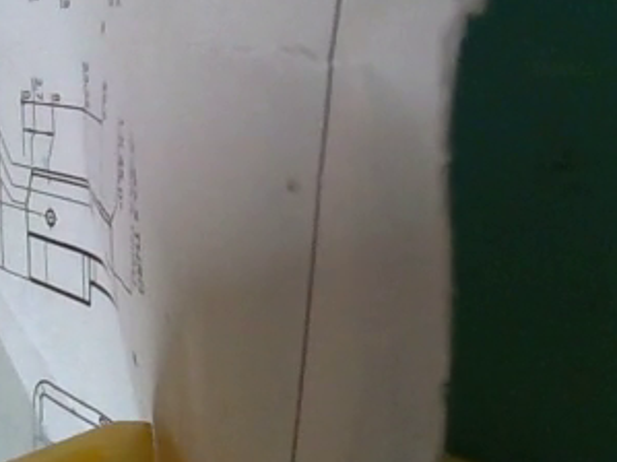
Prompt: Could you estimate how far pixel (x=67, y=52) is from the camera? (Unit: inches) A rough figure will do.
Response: 5

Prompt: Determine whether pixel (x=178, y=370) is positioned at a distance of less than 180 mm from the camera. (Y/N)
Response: Y

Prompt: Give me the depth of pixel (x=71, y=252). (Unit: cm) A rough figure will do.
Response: 13

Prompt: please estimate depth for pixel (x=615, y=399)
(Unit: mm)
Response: 76

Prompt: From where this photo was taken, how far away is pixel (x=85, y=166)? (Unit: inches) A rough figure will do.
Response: 5

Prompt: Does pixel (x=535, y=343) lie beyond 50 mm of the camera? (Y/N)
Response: Y

